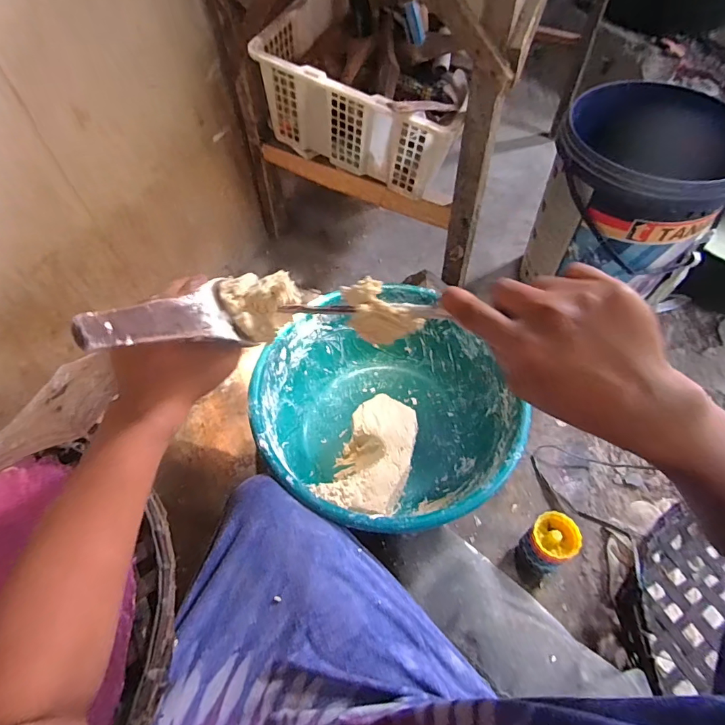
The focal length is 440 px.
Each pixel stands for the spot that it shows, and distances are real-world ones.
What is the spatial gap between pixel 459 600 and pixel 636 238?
65.3 cm

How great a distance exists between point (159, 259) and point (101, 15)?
0.379 metres

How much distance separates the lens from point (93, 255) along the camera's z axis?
0.743 m

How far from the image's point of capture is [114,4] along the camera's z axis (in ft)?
2.058

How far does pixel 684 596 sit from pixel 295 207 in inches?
44.31

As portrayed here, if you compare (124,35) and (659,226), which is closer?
(124,35)

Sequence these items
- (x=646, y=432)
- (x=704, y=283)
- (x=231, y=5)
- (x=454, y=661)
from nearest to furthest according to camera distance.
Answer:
(x=646, y=432), (x=454, y=661), (x=231, y=5), (x=704, y=283)

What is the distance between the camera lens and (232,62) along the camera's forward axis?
0.793 m

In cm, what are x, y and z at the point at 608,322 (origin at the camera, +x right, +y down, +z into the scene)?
(13.7, -2.2, 24.6)

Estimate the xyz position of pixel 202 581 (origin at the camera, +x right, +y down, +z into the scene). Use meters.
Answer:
(-0.199, 0.273, 0.548)

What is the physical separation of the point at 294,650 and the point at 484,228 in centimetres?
106.8

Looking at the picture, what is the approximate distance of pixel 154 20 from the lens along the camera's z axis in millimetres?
686

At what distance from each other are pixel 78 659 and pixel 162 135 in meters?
0.773

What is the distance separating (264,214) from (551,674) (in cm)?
103.2

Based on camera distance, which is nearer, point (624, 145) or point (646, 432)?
point (646, 432)

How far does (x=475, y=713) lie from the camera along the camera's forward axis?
35.8 cm

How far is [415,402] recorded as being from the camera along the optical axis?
0.877 meters

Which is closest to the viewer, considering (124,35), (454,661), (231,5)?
(454,661)

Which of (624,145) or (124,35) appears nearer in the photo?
(124,35)

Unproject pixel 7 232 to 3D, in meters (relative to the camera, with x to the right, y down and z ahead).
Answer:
(-0.494, -0.180, 0.613)

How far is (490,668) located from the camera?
1.880 feet

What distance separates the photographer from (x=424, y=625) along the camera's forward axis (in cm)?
53.6

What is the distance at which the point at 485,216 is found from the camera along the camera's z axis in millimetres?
1232
